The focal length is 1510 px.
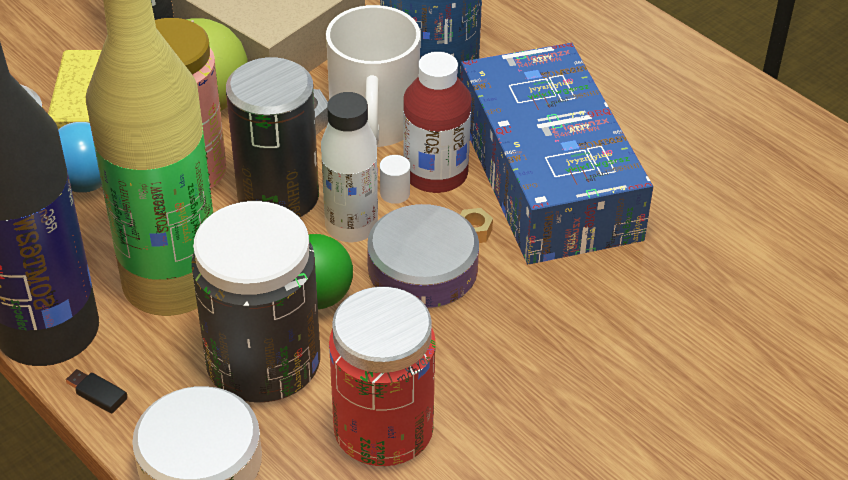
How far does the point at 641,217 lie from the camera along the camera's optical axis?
117.5 cm

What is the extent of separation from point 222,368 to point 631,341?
0.994 ft

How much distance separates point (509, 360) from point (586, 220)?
130 millimetres

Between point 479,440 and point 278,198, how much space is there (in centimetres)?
26.1

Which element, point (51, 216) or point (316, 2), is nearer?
point (51, 216)

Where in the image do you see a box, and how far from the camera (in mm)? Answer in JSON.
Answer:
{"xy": [555, 154], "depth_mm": 1177}

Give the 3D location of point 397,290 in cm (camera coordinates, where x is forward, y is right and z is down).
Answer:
(100.1, -1.8, 3.3)

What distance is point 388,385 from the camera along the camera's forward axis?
3.194ft

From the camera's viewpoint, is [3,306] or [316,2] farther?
[316,2]

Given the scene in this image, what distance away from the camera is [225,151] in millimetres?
1266

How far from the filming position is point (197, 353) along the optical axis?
3.649ft

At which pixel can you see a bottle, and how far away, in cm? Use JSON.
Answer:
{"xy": [437, 125], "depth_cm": 118.1}

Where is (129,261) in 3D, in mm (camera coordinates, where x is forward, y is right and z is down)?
(1104, -215, 16)

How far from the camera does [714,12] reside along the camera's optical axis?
2.879 m

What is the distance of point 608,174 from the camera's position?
1.162 meters

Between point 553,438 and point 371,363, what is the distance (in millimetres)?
170

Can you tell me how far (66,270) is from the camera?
1.053 meters

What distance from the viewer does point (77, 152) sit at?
1.189 metres

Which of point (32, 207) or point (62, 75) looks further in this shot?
point (62, 75)
